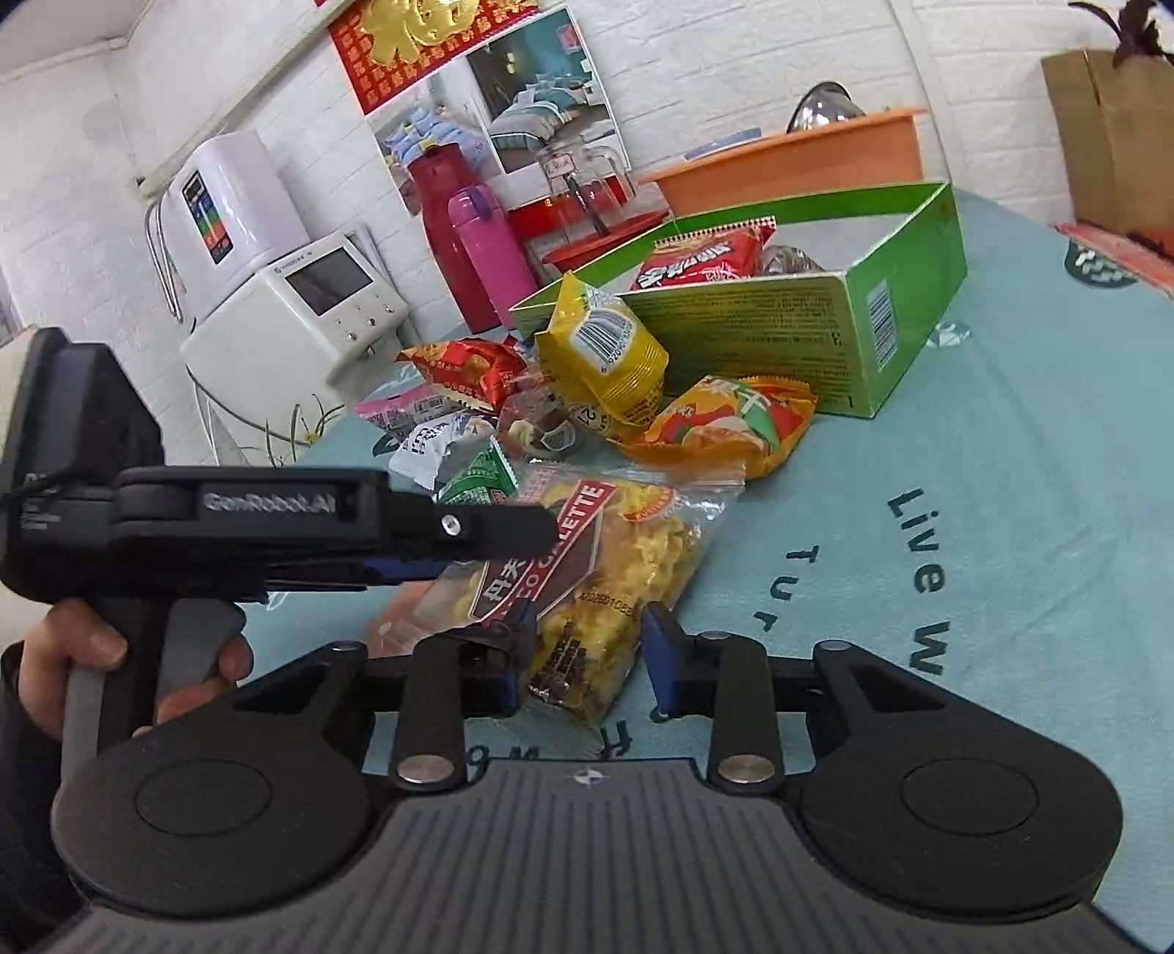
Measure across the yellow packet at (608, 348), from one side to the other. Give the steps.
Real size ~ 6.0 cm
Edge pixels: (573, 414), (630, 309)
Size in the image = sqrt((630 - 573)**2 + (414 - 309)**2) = 119 px
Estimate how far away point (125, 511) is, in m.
0.093
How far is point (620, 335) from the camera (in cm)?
24.8
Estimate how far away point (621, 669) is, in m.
0.150
